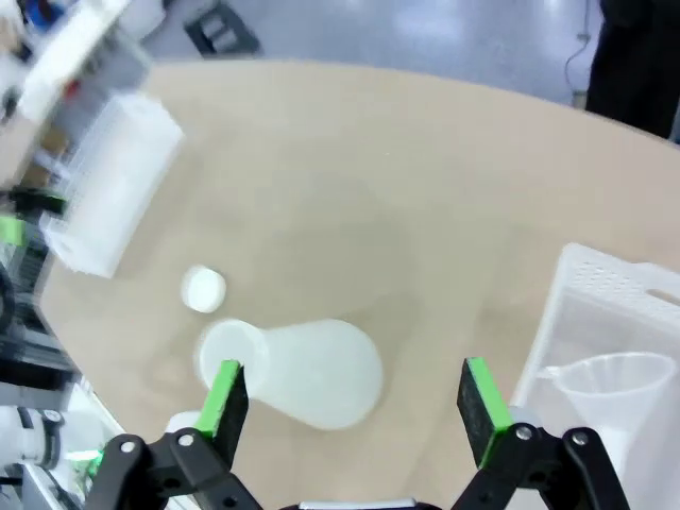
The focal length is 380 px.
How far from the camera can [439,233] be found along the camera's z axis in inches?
14.61

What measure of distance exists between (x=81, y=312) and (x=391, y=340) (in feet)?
1.783

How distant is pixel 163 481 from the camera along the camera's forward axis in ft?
0.273

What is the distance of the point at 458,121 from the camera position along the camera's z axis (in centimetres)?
40.2

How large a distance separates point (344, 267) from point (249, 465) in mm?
241

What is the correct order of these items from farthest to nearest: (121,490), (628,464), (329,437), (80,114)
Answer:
(80,114) → (329,437) → (628,464) → (121,490)

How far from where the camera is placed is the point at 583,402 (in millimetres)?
271

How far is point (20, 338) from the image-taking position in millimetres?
1382

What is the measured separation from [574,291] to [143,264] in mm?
551

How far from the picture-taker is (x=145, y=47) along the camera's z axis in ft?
8.606

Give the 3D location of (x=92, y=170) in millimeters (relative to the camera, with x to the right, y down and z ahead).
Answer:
(-486, -174, 626)

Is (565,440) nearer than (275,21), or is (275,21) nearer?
(565,440)

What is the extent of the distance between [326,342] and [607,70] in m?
0.875

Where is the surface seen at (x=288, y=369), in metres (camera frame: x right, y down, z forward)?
(-0.034, 0.069, 0.236)

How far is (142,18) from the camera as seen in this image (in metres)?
2.454

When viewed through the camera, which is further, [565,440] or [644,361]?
[644,361]

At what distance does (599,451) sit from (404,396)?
0.887 ft

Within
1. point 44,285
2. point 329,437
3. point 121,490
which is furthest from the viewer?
point 44,285

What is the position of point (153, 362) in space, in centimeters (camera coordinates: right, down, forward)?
(-25.2, 13.8, 46.0)

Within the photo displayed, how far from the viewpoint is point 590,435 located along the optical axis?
0.081m

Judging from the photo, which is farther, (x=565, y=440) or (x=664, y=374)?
(x=664, y=374)

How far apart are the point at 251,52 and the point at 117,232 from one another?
190.3 cm

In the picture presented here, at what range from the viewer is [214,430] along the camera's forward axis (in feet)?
0.317
